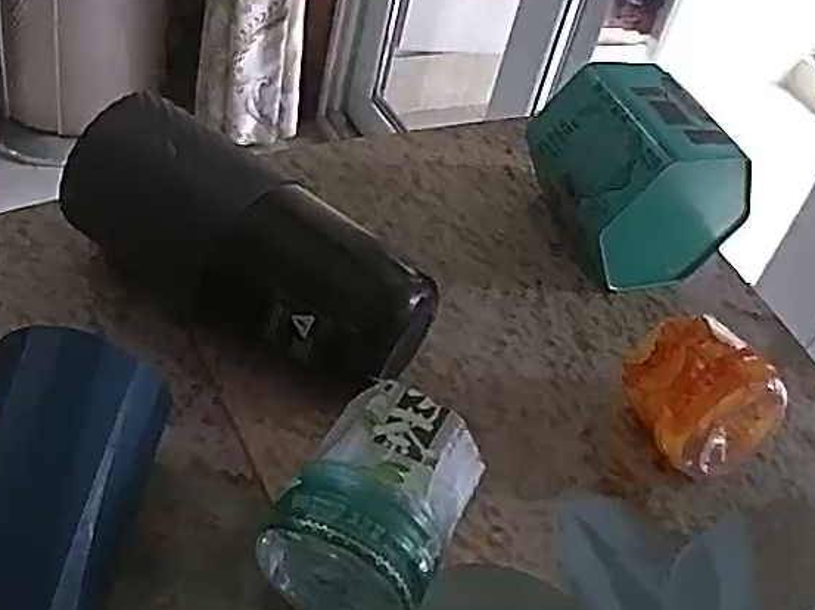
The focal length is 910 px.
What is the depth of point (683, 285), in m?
0.524
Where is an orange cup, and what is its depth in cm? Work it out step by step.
Position in the image: (699, 398)
Opposite edges: (651, 445), (749, 347)
Span in pixels = sqrt((749 - 651)**2 + (445 - 347)**2) = 139 px
True span ~ 6.4 cm
Distance from the camera = focal length * true span / span in pixels = 910 * 6.4 / 139 = 41.9 cm
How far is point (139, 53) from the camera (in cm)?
152.1
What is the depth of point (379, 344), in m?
0.370
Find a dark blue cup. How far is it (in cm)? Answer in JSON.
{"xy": [47, 509], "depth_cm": 28.2}
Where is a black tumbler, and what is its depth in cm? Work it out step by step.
Position in the image: (246, 258)
Opposite edges: (203, 313), (288, 178)
Span in pixels = sqrt((288 - 203)**2 + (313 - 178)**2) = 160 px
True span ~ 7.0 cm
Distance from the camera = focal length * true span / span in pixels = 910 * 7.0 / 160 = 39.8 cm
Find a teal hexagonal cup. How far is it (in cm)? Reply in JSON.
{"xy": [637, 174], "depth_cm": 43.9}
